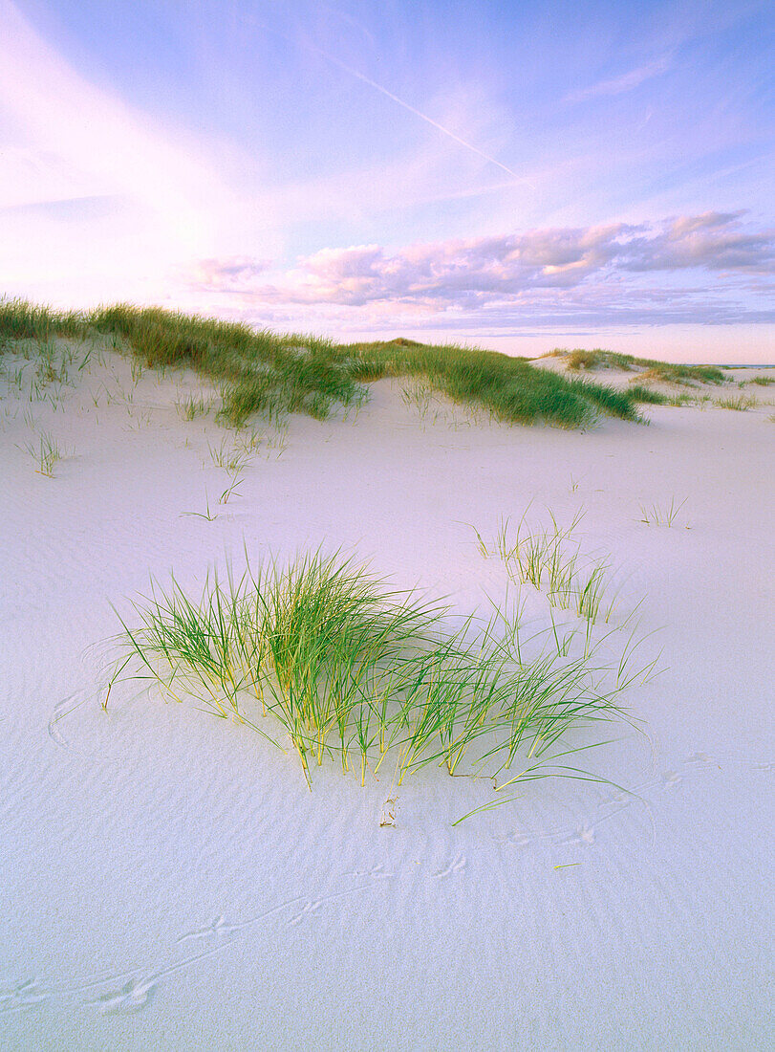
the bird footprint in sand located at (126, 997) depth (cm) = 84.3
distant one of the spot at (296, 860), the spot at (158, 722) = spot at (158, 722)
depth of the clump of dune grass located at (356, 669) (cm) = 138.3
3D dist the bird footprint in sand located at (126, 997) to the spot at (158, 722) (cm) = 48.6
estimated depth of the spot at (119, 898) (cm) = 94.4
